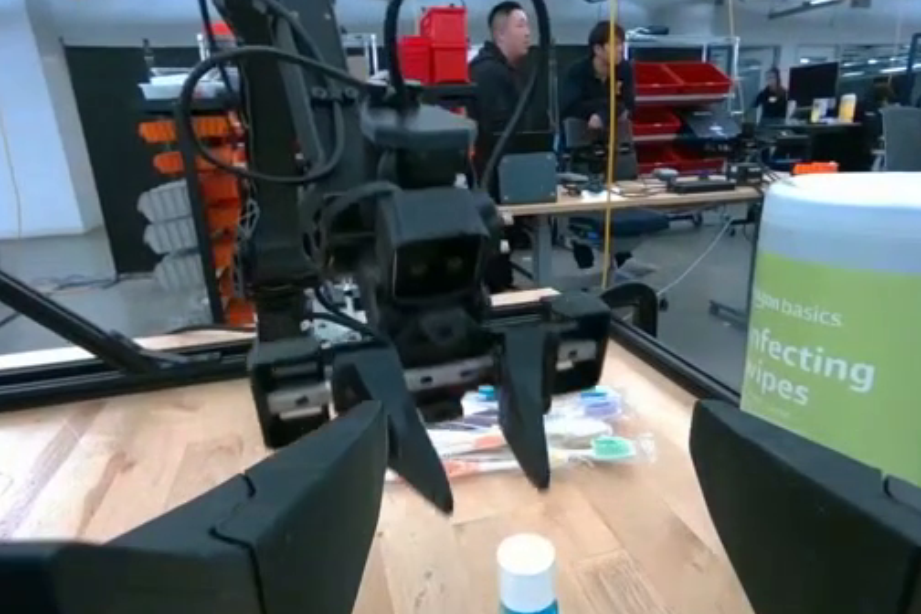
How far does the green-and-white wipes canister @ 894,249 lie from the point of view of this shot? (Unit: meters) 0.23 meters
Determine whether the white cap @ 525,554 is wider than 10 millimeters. yes
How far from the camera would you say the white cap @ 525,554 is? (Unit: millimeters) 228 millimeters
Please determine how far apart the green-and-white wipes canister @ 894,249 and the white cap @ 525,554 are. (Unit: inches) 7 inches
